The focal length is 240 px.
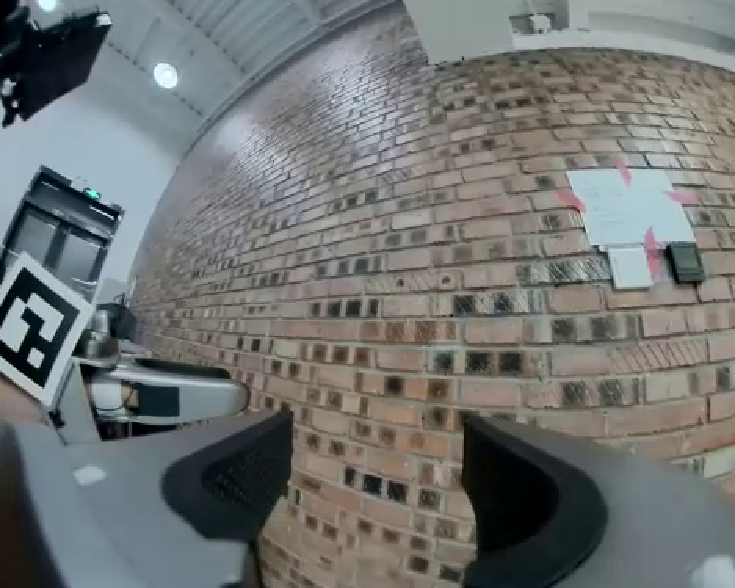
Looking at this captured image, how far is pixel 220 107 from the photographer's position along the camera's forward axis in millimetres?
3912

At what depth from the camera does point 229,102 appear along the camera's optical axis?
3.639m

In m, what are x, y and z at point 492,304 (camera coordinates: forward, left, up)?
(0.455, -0.260, -0.022)

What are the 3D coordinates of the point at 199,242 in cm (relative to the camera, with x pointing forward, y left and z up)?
(142.4, 114.9, 36.0)

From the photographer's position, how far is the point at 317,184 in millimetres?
897

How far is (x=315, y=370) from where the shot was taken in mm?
620

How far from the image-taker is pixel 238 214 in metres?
1.203

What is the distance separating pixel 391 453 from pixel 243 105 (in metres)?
4.128

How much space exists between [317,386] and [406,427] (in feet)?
0.862

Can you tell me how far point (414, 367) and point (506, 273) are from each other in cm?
28.5

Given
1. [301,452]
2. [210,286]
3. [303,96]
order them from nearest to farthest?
[301,452], [210,286], [303,96]

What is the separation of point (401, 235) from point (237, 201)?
1.161 meters

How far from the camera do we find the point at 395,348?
529 mm

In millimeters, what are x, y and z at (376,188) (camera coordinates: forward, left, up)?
(720, -29, 335)

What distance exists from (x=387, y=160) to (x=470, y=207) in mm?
360

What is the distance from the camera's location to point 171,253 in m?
1.806

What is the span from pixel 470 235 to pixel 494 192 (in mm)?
140

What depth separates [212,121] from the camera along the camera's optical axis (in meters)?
4.030

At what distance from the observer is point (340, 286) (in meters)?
0.667

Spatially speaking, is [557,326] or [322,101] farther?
[322,101]

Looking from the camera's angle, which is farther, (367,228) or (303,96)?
(303,96)

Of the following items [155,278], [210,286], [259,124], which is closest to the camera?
[210,286]
